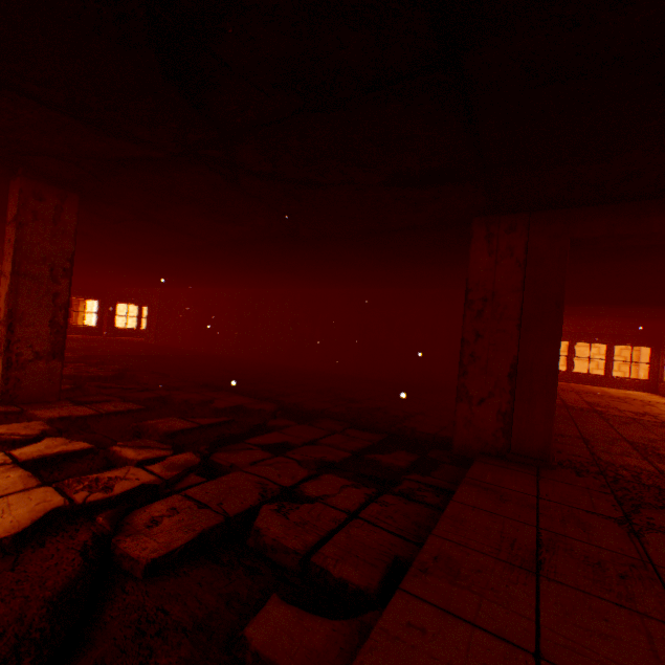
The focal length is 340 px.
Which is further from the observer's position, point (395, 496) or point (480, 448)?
point (480, 448)

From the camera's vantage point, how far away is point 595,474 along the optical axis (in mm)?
3305

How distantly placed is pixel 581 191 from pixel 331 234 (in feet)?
9.96

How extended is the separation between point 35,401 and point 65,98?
145 inches

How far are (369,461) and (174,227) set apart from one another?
16.1ft

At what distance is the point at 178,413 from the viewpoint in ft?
14.8

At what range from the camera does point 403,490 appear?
2763mm

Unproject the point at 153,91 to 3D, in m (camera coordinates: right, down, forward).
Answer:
(-1.12, -1.50, 2.09)

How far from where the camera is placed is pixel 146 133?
105 inches

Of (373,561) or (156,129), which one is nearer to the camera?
(373,561)

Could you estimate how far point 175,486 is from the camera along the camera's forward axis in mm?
2463

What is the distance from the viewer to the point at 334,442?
3862mm

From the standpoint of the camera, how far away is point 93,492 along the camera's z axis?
84.8 inches

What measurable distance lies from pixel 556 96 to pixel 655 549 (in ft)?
9.19

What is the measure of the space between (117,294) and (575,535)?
69.8 feet

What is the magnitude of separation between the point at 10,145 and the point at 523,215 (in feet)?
16.0

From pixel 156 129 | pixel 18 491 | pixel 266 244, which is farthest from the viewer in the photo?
pixel 266 244

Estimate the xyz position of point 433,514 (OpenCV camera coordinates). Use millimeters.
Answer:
(723, 1312, 2414)

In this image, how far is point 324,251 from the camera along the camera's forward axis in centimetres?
613

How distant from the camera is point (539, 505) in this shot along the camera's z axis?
8.26ft

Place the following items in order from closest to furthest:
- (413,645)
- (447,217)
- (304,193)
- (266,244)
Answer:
(413,645), (304,193), (447,217), (266,244)

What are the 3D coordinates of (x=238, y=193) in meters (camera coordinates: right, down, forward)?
(-1.12, -1.65, 3.96)

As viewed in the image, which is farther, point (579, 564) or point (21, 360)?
point (21, 360)
